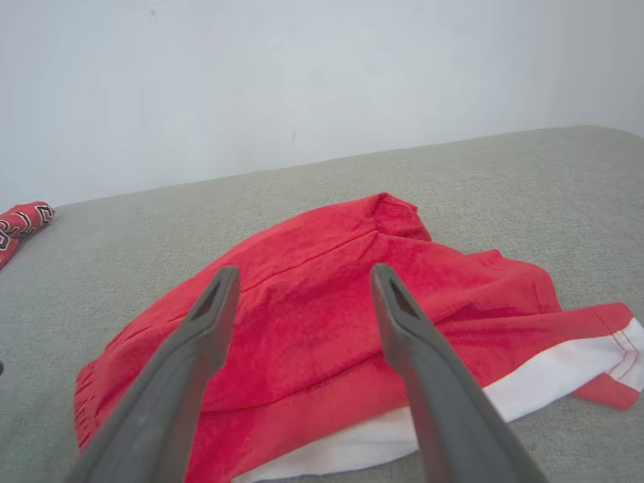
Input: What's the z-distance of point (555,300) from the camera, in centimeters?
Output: Around 21.0 centimeters.
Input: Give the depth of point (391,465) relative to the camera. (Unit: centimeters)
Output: Point (391,465) sits about 17.2 centimeters away.
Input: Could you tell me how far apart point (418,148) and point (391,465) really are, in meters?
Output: Somewhere around 0.409 meters.
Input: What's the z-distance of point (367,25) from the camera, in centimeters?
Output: Close to 55.9 centimeters.
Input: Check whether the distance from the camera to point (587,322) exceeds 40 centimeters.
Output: No
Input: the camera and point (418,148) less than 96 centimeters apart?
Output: Yes
